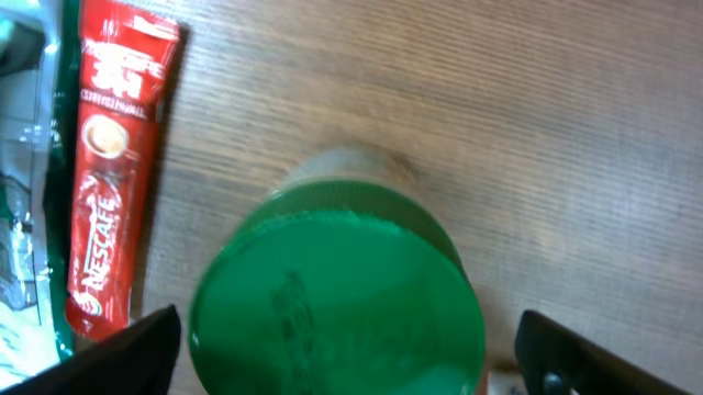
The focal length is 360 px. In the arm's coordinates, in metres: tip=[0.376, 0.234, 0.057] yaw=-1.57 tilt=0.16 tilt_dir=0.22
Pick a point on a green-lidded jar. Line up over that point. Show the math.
Green-lidded jar: at (335, 313)
Going straight down, the gripper lands at: (347, 327)
Offset right in the image ≈ -0.002 m
Offset up in the image ≈ 0.016 m
Image right, in the arm's axes = (cos(yaw), sin(yaw)) = (cos(-1.57), sin(-1.57)) = (0.001, -1.000)
Image up, in the arm's axes = (-sin(yaw), cos(yaw)) = (1.000, 0.001)
Move = offset right × image right + offset up × image up = -0.002 × (0.001, -1.000) + 0.016 × (1.000, 0.001) = (0.016, 0.002) m
New position = tip + move = (0.376, 0.234) + (0.016, 0.002) = (0.392, 0.236) m
Distance to move = √(0.016² + 0.002²) = 0.016 m
Lined up to begin with (within 0.02 m)? 0.016 < 0.02, so yes
